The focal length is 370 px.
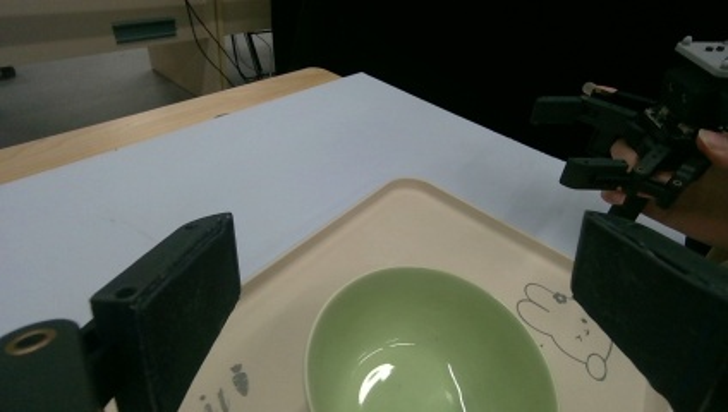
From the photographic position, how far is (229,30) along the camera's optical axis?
1472 millimetres

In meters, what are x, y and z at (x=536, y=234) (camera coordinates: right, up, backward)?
(0.171, -0.028, -0.369)

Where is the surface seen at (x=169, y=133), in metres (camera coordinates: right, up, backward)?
(-0.213, 0.080, -0.405)

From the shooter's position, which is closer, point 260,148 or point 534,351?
point 534,351

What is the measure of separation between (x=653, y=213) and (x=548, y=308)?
136 millimetres

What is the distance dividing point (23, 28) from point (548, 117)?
4.452ft

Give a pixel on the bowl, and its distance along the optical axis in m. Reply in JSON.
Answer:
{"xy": [430, 352], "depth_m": 0.243}

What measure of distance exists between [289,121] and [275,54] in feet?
3.473

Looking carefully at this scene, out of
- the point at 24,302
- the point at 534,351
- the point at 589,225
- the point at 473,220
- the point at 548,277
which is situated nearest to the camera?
the point at 589,225

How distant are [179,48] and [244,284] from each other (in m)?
1.687

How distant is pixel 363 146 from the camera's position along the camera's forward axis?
1.475 feet

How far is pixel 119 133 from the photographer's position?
42.0cm

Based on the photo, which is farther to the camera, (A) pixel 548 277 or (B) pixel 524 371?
(A) pixel 548 277

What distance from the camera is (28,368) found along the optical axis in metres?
0.050

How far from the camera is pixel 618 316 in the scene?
80mm

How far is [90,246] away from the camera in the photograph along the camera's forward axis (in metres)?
0.279

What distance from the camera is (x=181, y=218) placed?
31.5 centimetres

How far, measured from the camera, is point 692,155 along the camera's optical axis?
274 mm
